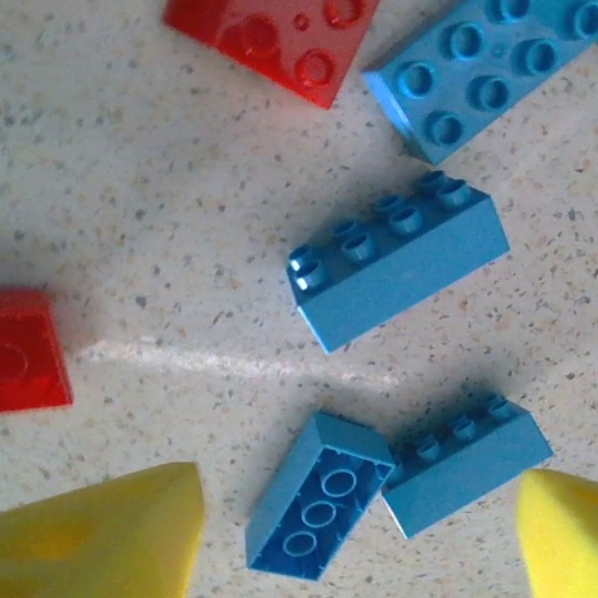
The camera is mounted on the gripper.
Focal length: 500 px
To move the blue brick at pixel (335, 469) onto the spot of the red lego at pixel (0, 357) by the shortest path, which way does it go in the image, left or right? Answer in JSON.
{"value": "left"}
Someone behind the camera is looking at the blue brick at pixel (335, 469). Which way should they turn their head to see the red lego at pixel (0, 357), left or right? Answer in JSON.
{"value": "left"}
With y measured upward from the image's bottom edge, which of the blue brick at pixel (335, 469) or the red lego at pixel (0, 357) comes first when sorting by y ascending? Answer in JSON.
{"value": "the blue brick"}
